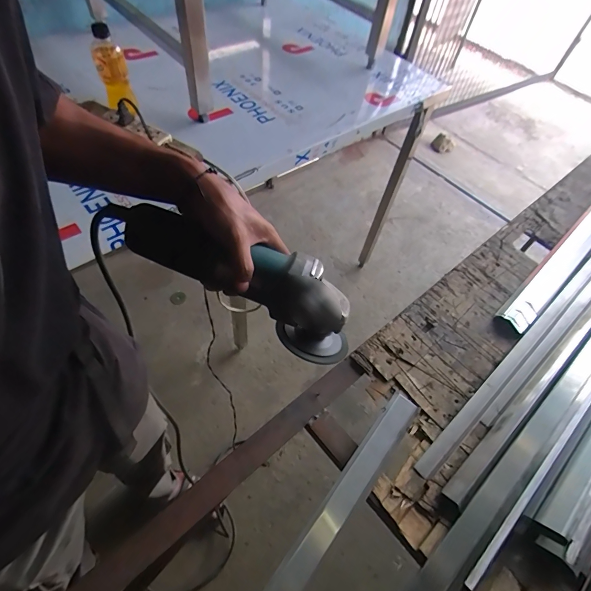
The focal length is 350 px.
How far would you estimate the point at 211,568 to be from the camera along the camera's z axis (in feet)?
3.33

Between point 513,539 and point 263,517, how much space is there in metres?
0.84

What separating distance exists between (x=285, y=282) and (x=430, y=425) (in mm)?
316

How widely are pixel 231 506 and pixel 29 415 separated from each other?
0.97 meters

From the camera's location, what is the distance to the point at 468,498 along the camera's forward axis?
44.9cm

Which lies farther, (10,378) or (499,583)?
(499,583)

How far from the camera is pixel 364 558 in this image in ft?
3.50

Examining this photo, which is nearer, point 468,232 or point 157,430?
point 157,430

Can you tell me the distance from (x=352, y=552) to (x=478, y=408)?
0.84 meters

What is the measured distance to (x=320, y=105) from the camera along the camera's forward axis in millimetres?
1191

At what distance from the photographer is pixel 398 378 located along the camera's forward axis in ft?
1.78

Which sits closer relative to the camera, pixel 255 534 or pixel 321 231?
pixel 255 534

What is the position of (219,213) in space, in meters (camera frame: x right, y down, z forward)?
(-0.078, -0.084, 0.361)

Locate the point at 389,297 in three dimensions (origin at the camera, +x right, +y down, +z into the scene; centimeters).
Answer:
(43.4, 1.1, 163.6)

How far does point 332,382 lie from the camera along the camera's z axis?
1.763 feet

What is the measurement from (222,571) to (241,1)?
1901 mm

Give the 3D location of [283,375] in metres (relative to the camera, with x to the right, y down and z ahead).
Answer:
(-0.045, 0.308, 1.358)

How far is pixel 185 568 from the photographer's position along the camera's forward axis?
1.01 meters

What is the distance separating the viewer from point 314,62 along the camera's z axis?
120.3 centimetres

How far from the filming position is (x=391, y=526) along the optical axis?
44.9 cm

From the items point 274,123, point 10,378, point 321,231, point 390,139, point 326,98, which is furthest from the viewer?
point 390,139

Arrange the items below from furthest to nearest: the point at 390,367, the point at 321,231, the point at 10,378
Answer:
the point at 321,231 > the point at 390,367 > the point at 10,378

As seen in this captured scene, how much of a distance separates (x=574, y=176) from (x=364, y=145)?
163.6 cm
